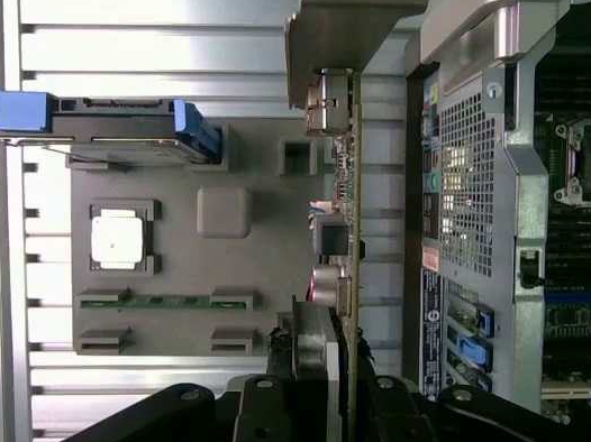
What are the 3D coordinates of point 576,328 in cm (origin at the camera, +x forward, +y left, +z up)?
(38.5, -24.7, -9.4)

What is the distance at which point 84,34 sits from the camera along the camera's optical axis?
38.2cm

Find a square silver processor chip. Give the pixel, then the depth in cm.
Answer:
(119, 241), 36.8 cm

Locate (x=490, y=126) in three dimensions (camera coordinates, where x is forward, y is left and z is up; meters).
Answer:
(0.255, -0.113, 0.055)

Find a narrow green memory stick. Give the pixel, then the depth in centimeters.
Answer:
[164,302], 37.2 centimeters

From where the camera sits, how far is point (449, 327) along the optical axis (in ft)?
1.212

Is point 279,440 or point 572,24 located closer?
point 279,440

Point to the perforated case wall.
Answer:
(466, 191)

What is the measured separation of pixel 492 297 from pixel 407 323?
0.142 metres

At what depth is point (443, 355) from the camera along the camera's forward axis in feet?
1.251

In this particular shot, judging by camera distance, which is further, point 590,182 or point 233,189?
point 590,182

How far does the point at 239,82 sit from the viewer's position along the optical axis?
1.264 ft

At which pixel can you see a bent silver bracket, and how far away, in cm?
(348, 10), 9.0 cm

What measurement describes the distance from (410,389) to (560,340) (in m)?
0.348

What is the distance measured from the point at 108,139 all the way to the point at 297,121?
186 millimetres

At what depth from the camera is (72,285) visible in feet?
1.260

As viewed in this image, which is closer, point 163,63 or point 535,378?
point 535,378

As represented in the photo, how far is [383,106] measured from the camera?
38.9 centimetres

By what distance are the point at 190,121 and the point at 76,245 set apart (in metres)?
0.215

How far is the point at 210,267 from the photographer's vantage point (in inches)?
15.25

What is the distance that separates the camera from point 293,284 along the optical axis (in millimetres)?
391
